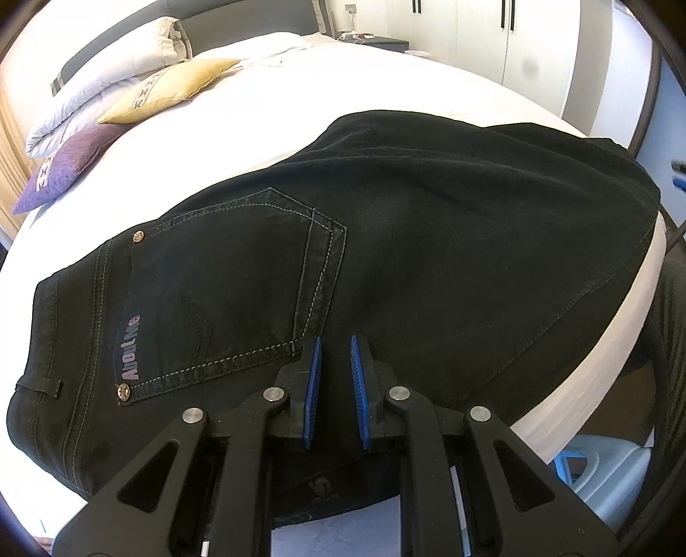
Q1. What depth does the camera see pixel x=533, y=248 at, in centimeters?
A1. roughly 15.0 cm

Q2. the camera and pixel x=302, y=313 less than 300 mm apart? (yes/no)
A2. yes

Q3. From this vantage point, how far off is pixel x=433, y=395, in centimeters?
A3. roughly 11.1 cm

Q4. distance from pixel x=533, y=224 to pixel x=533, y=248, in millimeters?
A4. roughly 28 mm

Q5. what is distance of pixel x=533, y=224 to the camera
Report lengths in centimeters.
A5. roughly 16.2 cm

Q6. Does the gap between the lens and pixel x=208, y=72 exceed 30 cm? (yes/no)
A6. yes

